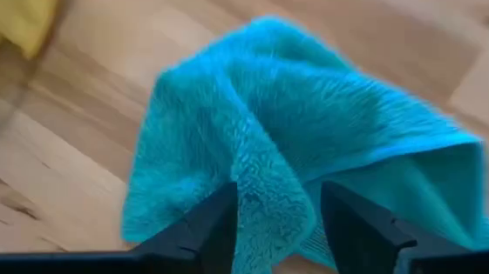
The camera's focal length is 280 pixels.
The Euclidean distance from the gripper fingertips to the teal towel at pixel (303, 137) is 1.1 in.
